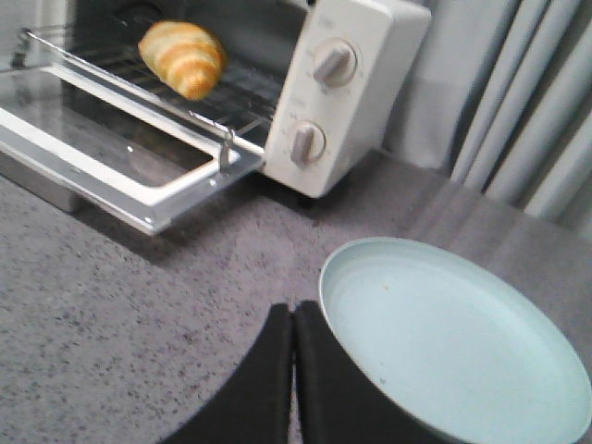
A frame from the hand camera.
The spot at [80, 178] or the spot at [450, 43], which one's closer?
The spot at [80, 178].
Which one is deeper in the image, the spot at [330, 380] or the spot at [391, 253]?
The spot at [391, 253].
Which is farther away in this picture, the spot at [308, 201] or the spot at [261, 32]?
The spot at [261, 32].
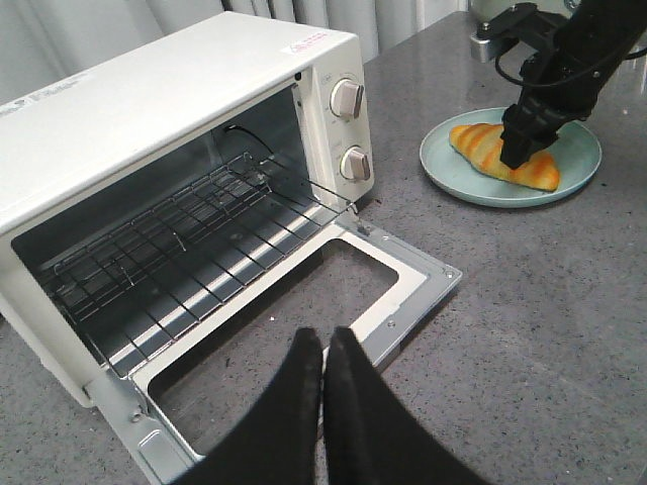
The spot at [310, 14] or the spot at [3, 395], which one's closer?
The spot at [3, 395].
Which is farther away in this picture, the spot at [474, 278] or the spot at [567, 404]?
The spot at [474, 278].
